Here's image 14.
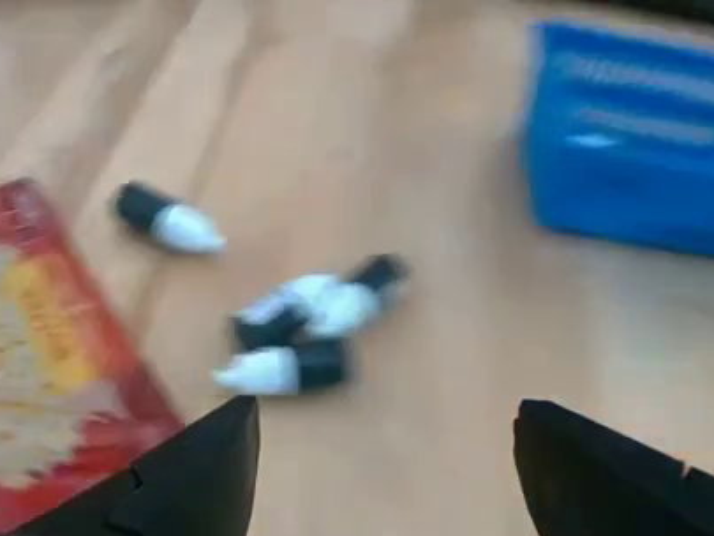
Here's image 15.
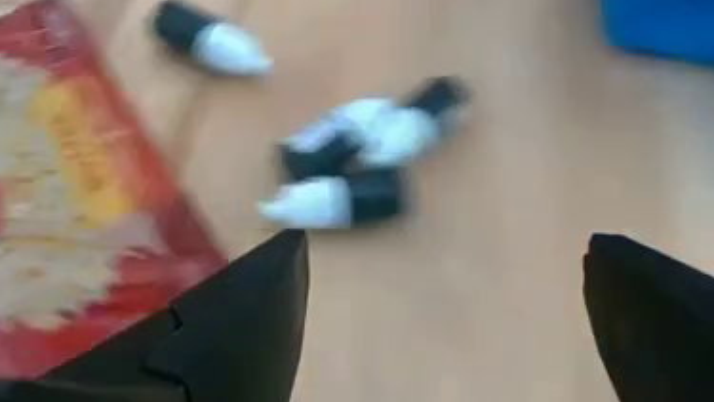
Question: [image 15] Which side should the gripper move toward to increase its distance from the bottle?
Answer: right

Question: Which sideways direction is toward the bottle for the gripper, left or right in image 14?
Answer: left

